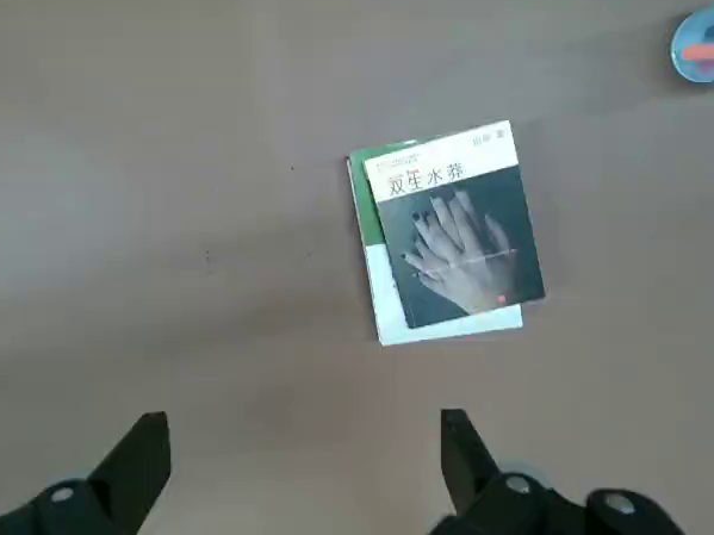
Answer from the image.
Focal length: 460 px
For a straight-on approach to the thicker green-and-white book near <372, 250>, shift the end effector fifty-three millimetres right and eight millimetres up.
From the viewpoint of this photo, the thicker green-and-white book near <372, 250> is five hundred fifty-six millimetres away.
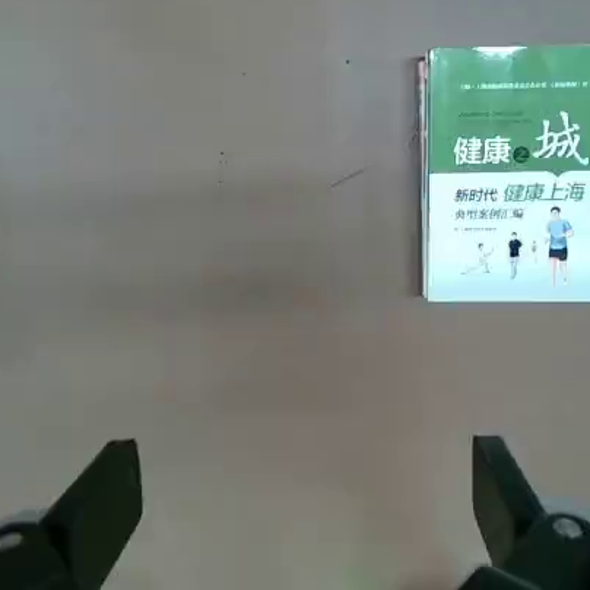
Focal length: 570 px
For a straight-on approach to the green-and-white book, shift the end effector one hundred seventy-five millimetres right and seventy-three millimetres up.
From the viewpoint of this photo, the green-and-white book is five hundred twenty-eight millimetres away.
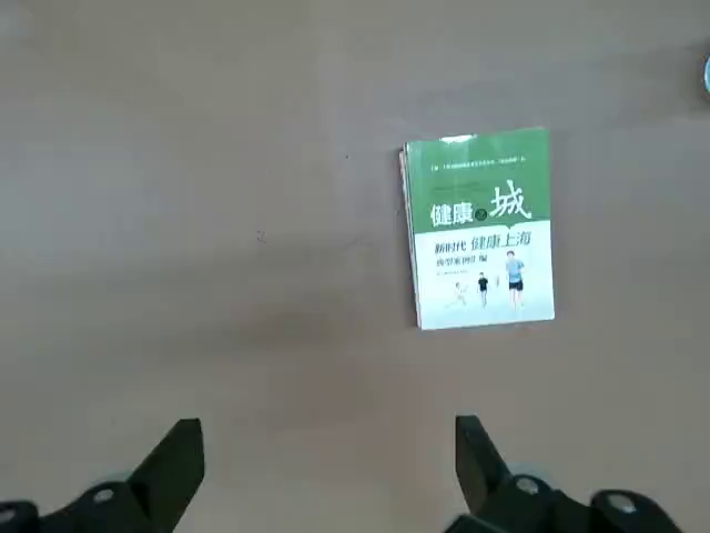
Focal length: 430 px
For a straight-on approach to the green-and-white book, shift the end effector one hundred sixty-one millimetres right and sixty millimetres up.
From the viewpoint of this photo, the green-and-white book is five hundred thirty-seven millimetres away.
